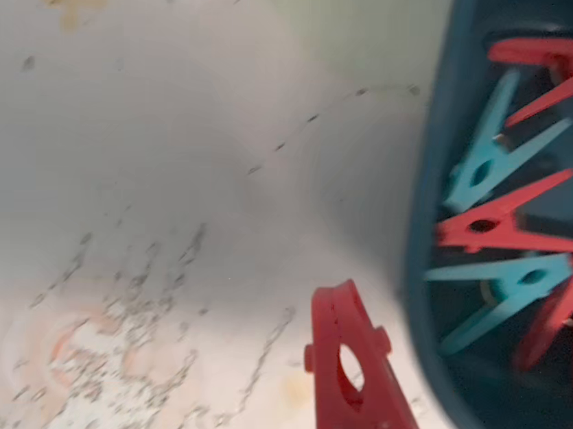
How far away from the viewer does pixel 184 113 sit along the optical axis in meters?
0.187

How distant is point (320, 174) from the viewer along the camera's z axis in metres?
0.182

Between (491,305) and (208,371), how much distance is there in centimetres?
11.0

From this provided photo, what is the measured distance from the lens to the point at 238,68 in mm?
187

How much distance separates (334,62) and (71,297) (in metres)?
0.133

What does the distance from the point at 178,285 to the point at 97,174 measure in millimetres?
52

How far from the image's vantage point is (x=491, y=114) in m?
0.169

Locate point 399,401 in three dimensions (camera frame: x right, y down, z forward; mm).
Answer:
(24, 36, 94)

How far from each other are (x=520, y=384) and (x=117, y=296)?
156 millimetres

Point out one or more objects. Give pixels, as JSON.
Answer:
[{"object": "red clothespin", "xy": [354, 385]}]

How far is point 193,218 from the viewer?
7.27 inches

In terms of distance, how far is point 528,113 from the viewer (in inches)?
6.73

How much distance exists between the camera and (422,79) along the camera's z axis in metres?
0.181

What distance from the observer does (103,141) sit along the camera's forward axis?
0.189 meters

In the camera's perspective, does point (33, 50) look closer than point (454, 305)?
No

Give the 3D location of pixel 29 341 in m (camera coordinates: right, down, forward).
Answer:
(-0.096, 0.045, 0.186)

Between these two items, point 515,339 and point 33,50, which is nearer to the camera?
point 515,339
